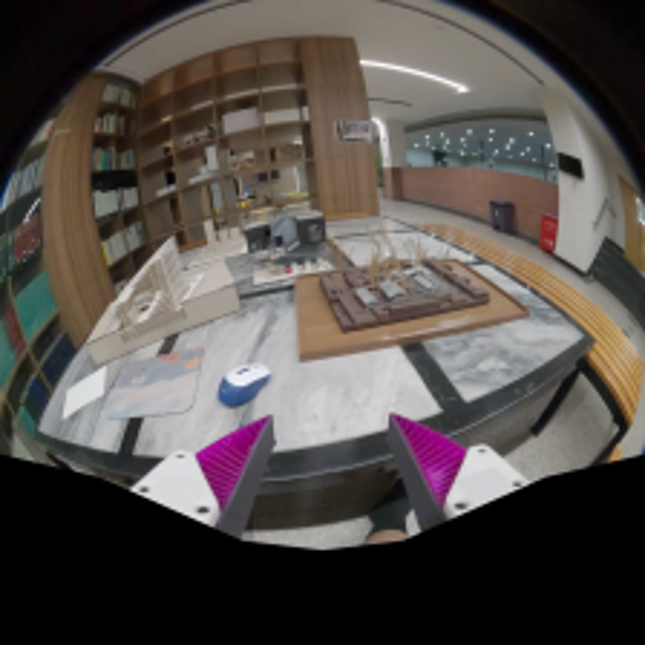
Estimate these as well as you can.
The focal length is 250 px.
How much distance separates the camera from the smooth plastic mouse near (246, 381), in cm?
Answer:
42.3 cm
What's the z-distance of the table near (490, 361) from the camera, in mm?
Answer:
421 mm
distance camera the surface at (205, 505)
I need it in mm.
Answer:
63 mm
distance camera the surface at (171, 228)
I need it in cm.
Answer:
292.7 cm
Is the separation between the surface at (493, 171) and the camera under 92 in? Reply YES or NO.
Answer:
NO
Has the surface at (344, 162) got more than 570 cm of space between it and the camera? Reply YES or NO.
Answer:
NO
